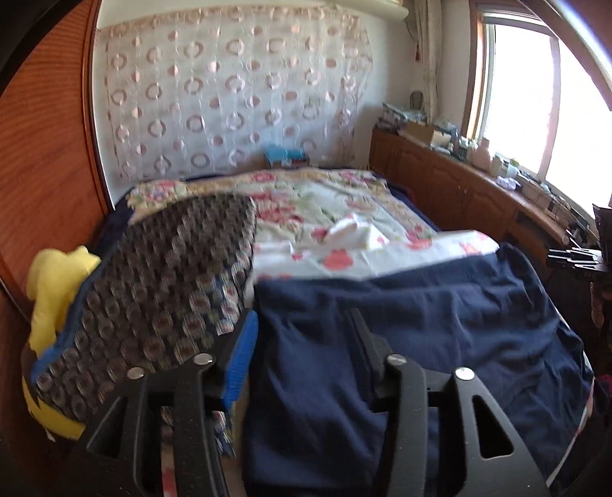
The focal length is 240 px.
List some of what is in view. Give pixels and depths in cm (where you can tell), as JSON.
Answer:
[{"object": "yellow plush toy", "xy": [54, 275]}, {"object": "floral blanket", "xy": [325, 191], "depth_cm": 111.7}, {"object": "navy blue garment", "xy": [440, 306], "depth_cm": 24.7}, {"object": "dark patterned cushion", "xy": [161, 275], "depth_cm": 15.9}, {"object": "wooden wardrobe", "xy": [46, 153]}]

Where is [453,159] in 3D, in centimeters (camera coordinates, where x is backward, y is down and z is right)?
(-124.8, -65.6, 103.1)

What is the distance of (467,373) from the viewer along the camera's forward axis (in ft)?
0.20

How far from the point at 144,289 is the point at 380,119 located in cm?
229.4

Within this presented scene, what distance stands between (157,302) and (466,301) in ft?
1.11

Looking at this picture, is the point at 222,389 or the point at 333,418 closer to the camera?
the point at 222,389

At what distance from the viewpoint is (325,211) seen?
0.97 meters

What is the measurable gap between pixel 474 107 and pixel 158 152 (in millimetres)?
2546

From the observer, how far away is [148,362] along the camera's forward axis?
0.10m

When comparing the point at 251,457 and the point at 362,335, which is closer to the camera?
the point at 362,335

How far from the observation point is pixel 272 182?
1168 millimetres

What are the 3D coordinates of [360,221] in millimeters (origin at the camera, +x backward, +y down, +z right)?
(-920, -144, 243)

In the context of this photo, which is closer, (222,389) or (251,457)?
(222,389)

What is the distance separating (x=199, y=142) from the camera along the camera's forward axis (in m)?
1.56

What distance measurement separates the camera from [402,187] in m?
1.24

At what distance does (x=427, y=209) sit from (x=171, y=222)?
1.73 metres

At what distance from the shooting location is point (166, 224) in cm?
21.0

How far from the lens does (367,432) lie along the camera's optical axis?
0.458ft
